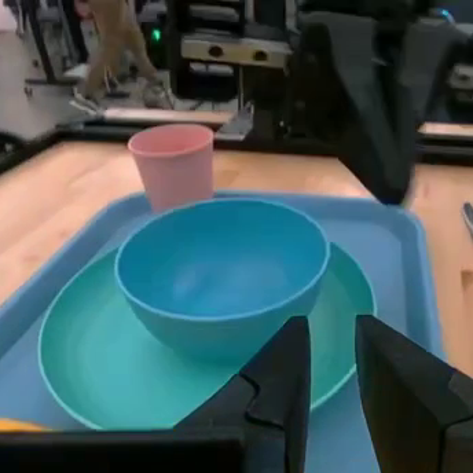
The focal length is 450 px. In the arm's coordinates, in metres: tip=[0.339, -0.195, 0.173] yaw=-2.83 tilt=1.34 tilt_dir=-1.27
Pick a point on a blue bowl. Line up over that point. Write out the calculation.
Blue bowl: pixel (220, 266)
Spot straight below the gripper: below the picture
Error right in the picture: about -0.063 m
Error up in the picture: about 0.226 m
Picture right, in the arm's axes = (cos(yaw), sin(yaw)) = (cos(-2.83), sin(-2.83)) = (-0.952, -0.307)
Picture up, in the arm's axes = (-sin(yaw), cos(yaw)) = (0.307, -0.952)
Move = error right * picture right + error up * picture up = -0.063 * (-0.952, -0.307) + 0.226 * (0.307, -0.952) = (0.129, -0.196) m
New position = tip + move = (0.339, -0.195) + (0.129, -0.196) = (0.468, -0.391) m
Length of the move = sqrt(0.129^2 + (-0.196)^2) = 0.235 m
Lined up already (within 0.02 m)? 0.235 >= 0.02, so no
